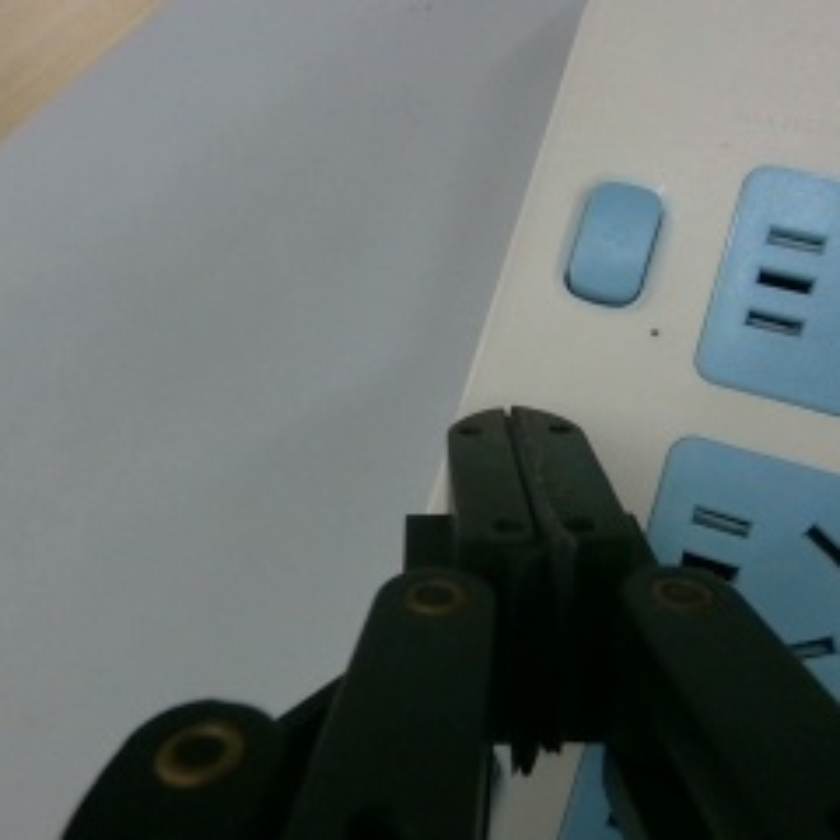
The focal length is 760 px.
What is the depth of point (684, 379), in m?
0.110
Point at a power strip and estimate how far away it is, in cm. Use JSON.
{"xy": [764, 264], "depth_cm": 11.0}
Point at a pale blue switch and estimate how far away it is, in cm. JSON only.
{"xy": [621, 215], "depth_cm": 11.5}
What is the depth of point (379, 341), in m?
0.153
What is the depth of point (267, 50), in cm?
17.2
